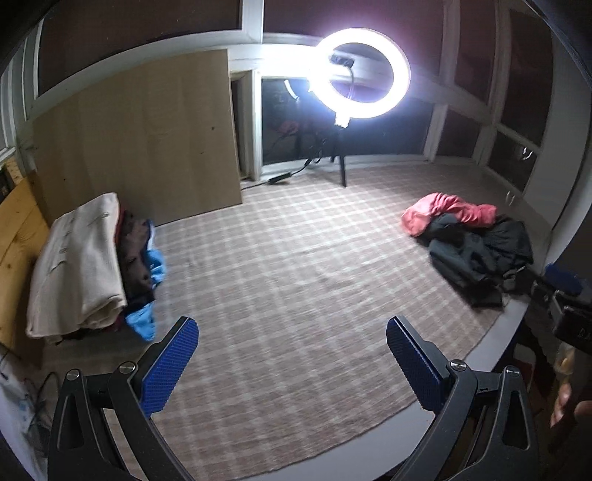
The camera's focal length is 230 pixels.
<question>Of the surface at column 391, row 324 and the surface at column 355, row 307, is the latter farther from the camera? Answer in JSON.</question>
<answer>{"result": true}</answer>
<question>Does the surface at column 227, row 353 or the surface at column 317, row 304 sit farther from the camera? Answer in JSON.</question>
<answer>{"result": "surface at column 317, row 304"}</answer>
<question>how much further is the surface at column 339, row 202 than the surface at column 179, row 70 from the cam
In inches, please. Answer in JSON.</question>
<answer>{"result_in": 9.5}</answer>
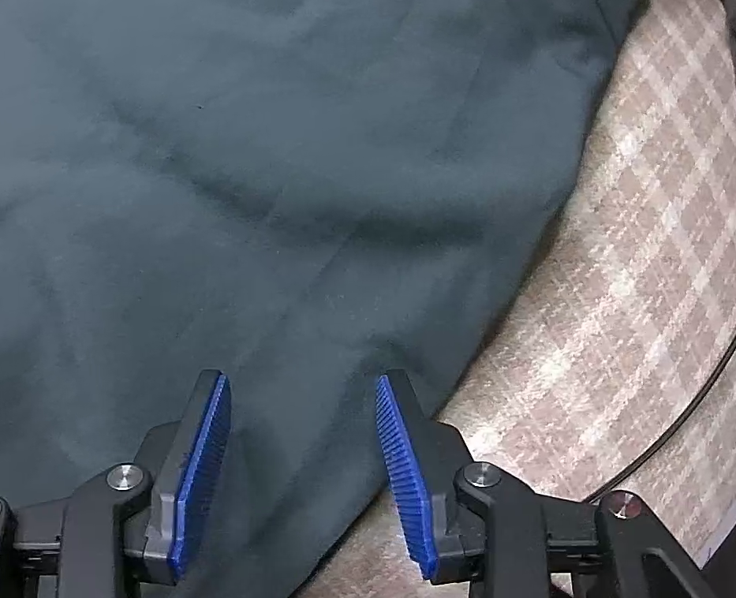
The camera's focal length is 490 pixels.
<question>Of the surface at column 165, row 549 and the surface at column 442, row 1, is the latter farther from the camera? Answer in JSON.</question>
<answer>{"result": true}</answer>
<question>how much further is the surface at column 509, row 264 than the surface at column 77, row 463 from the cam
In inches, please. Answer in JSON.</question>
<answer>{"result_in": 1.6}</answer>
